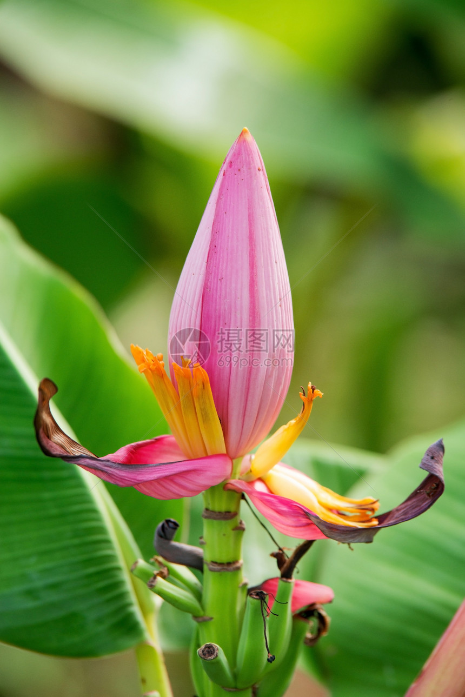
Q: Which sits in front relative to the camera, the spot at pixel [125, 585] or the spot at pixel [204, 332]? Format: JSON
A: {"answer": "spot at pixel [204, 332]"}
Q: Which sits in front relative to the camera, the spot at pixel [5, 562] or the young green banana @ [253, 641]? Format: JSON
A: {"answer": "young green banana @ [253, 641]"}
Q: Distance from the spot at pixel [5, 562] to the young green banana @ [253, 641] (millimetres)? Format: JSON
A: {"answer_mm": 160}
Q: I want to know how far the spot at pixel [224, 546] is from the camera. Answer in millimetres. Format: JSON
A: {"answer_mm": 376}
